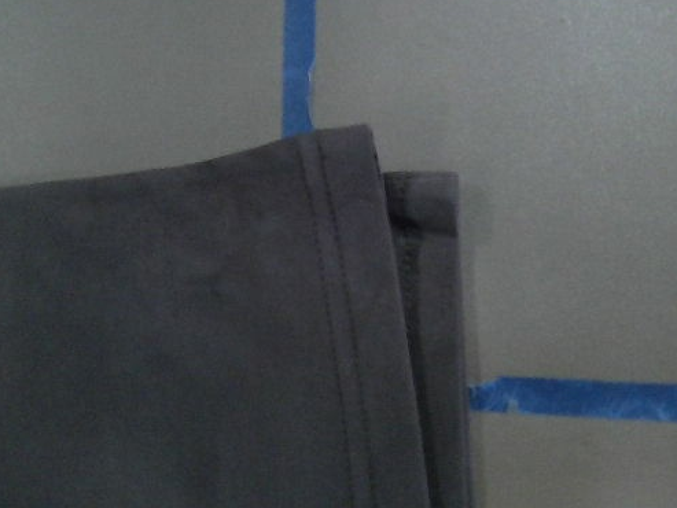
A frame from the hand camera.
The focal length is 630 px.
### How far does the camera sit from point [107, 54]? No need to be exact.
0.21 meters

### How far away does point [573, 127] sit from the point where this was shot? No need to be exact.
0.18 meters

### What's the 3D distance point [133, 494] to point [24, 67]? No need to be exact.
0.14 meters

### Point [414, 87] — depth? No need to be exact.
0.19 meters

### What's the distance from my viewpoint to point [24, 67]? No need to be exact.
0.21 meters

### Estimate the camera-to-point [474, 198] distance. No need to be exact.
0.18 meters

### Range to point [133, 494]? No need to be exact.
0.19 meters

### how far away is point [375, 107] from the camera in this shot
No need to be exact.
0.19 meters

